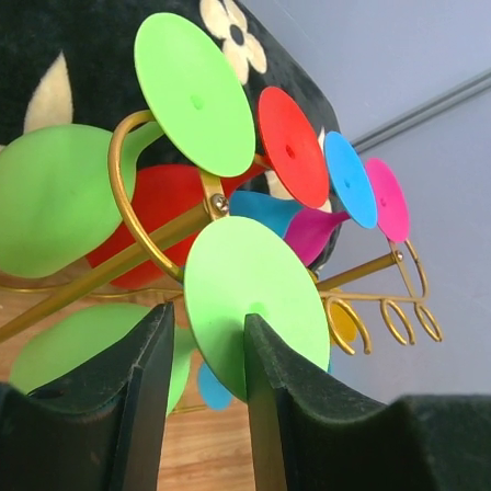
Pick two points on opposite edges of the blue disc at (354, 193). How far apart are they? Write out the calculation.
Physical size ≈ 7.4 cm
Edge pixels: (331, 131), (368, 229)
Size in the image = √((368 − 331)² + (229 − 131)²) = 105 px
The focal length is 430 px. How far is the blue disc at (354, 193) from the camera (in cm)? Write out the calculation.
Depth = focal length × physical size ÷ size in the image = 430 × 7.4 ÷ 105 = 30.3 cm
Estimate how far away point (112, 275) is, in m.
0.222
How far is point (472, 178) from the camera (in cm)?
82.8
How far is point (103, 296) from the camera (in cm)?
52.5
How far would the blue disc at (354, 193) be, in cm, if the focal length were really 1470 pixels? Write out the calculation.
Depth = focal length × physical size ÷ size in the image = 1470 × 7.4 ÷ 105 = 103.6 cm
